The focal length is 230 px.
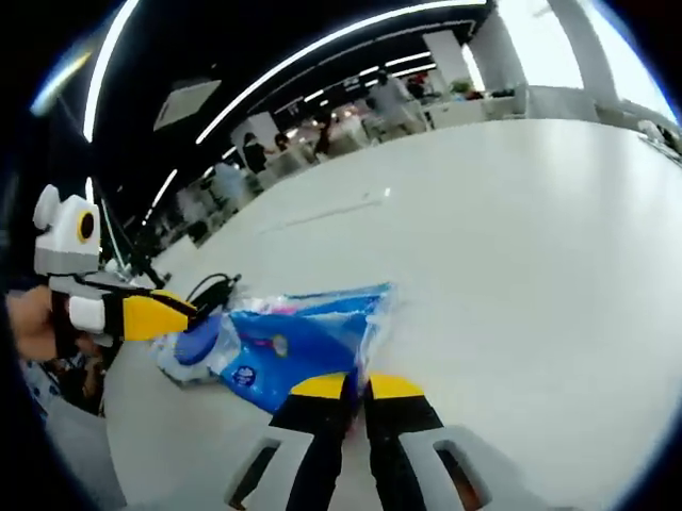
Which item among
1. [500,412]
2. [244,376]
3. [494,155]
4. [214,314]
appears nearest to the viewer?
[500,412]

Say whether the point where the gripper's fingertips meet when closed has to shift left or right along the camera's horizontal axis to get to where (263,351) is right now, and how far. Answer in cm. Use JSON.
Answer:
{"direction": "left", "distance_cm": 7.7}

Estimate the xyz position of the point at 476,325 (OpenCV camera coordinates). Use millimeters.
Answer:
(77, 37, 121)

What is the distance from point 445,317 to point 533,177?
254mm

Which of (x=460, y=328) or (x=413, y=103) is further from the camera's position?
(x=413, y=103)

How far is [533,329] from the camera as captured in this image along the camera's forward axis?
0.10 meters

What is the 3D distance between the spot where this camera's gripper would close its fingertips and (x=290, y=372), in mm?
54

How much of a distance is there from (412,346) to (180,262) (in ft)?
7.08

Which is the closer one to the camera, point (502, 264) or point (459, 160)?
point (502, 264)

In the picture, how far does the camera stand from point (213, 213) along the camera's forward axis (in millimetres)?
4163

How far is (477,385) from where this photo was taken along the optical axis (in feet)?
0.30

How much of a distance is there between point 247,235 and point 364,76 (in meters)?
3.07

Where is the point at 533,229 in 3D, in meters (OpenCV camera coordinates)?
(0.165, -0.033, 0.155)

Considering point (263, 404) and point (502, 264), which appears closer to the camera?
point (263, 404)

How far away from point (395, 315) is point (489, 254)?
0.302 ft

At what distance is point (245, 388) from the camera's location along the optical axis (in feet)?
0.44

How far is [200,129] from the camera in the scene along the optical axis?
131.28 inches

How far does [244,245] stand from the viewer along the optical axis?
45.0 cm

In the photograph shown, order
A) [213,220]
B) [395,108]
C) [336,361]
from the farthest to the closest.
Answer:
[213,220]
[395,108]
[336,361]

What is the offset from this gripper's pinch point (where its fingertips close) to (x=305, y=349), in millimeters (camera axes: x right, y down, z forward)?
(-41, -2, 7)

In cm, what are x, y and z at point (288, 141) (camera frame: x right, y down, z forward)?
(-80.4, -157.5, 245.3)

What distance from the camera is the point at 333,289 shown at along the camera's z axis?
0.21 metres

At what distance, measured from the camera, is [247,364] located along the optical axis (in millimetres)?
147

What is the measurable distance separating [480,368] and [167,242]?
552.6cm

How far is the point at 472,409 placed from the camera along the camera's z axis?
85mm

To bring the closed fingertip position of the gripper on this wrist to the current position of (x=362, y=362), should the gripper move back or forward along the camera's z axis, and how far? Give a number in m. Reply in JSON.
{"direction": "back", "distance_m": 0.026}

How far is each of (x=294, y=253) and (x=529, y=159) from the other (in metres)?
0.41
